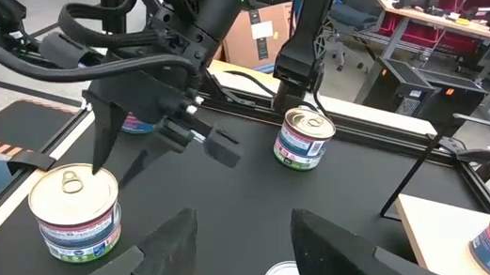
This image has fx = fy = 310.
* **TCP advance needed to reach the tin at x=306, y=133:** 37.1 cm
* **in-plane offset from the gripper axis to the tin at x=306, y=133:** right by 12.8 cm / down by 6.1 cm
